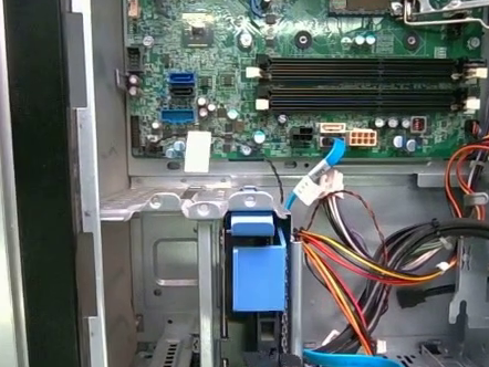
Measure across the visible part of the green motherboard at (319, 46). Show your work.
True size ~ 24.2 cm
Endpoints: (126, 46), (480, 46)
Size in pixels = 480 - 126 = 354 px
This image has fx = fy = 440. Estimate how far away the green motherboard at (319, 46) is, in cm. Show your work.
Depth = focal length * true size / size in pixels = 440 * 24.2 / 354 = 30.1 cm
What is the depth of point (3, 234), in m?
0.328
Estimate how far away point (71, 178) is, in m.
0.152
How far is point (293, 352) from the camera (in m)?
0.186
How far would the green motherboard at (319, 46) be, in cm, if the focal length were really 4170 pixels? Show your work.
Depth = focal length * true size / size in pixels = 4170 * 24.2 / 354 = 285.1 cm
